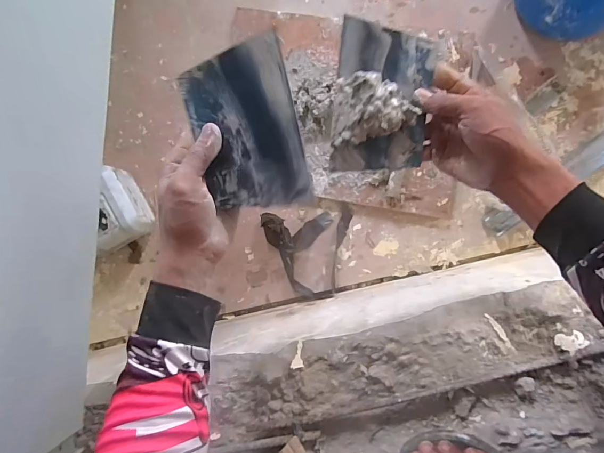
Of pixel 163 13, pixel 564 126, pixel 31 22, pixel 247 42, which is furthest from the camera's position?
pixel 163 13

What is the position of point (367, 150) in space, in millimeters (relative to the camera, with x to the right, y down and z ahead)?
(67, -79, 380)

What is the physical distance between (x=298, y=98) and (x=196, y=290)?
518 mm

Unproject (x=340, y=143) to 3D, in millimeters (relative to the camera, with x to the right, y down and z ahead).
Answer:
(38, -83, 369)

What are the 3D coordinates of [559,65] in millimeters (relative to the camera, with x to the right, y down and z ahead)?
(483, -302, 692)

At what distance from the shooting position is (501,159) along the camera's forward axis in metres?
0.34

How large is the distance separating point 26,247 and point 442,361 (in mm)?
515

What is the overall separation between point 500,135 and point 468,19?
0.52m

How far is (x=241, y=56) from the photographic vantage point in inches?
12.17

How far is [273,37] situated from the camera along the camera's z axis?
0.975 feet

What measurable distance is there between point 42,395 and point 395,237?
60.8 centimetres

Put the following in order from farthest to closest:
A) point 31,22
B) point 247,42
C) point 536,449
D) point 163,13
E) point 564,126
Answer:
1. point 163,13
2. point 564,126
3. point 536,449
4. point 31,22
5. point 247,42

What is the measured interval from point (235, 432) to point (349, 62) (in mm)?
487

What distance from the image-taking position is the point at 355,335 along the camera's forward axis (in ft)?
1.60

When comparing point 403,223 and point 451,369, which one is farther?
point 403,223

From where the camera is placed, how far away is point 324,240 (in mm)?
759

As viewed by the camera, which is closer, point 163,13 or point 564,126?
point 564,126

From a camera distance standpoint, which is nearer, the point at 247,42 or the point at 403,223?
the point at 247,42

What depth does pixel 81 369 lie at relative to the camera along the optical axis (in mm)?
492

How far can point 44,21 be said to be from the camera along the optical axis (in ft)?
1.33

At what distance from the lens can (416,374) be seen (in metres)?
0.47

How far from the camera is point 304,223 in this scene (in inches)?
29.84

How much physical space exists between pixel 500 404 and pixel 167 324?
0.41 m
